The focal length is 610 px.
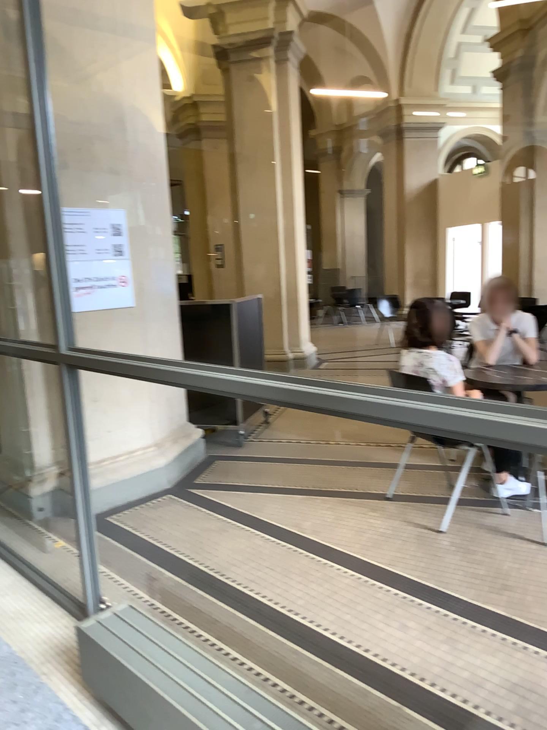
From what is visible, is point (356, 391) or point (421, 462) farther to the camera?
point (421, 462)

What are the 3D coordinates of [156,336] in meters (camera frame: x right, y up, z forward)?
(-0.81, 0.18, 4.16)

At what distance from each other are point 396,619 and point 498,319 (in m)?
2.26

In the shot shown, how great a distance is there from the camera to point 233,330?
4.87 meters

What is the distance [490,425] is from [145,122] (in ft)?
11.9

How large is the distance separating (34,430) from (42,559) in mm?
912

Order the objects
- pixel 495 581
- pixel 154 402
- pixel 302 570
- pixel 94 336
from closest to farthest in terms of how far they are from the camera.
1. pixel 495 581
2. pixel 302 570
3. pixel 94 336
4. pixel 154 402

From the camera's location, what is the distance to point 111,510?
374 cm

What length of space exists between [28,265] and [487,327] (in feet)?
9.54

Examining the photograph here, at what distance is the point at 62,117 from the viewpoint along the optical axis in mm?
3438

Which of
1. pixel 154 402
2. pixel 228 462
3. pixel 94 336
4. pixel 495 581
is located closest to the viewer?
pixel 495 581

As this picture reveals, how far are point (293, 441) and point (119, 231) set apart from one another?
212cm

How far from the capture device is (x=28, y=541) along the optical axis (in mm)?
3289

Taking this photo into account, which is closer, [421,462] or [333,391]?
[333,391]

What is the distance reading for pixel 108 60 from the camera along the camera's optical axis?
145 inches

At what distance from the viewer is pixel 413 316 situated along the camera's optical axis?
3.23 meters

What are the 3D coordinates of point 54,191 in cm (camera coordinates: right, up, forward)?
(-81, 63, 222)

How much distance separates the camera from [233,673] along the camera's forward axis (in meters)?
1.79

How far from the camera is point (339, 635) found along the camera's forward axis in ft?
7.80

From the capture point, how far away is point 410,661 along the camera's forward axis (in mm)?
2203

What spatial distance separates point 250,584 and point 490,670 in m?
1.09

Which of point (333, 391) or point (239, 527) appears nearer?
point (333, 391)

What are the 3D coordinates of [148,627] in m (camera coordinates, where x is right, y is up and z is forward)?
(-0.41, -0.85, 1.95)
